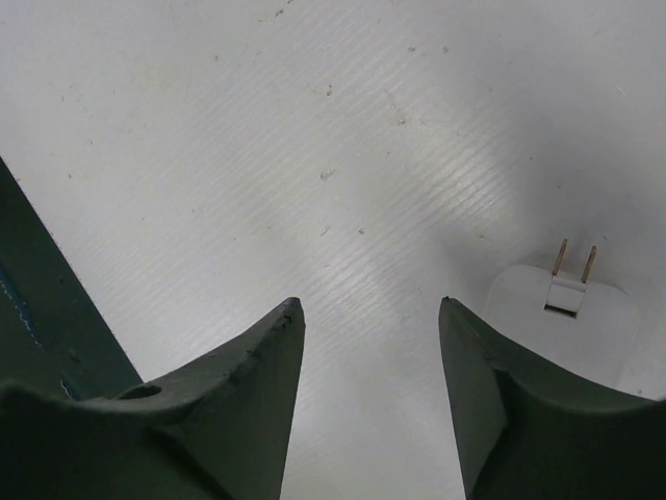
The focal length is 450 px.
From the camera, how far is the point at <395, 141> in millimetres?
224 millimetres
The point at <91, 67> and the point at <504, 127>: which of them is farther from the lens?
the point at <91, 67>
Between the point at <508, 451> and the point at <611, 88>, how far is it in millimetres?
181 millimetres
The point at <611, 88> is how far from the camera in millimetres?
185 millimetres
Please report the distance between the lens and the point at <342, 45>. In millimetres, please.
228 millimetres
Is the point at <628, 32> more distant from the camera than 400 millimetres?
no
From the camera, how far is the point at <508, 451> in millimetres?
70 millimetres
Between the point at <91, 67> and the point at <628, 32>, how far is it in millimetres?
299 millimetres
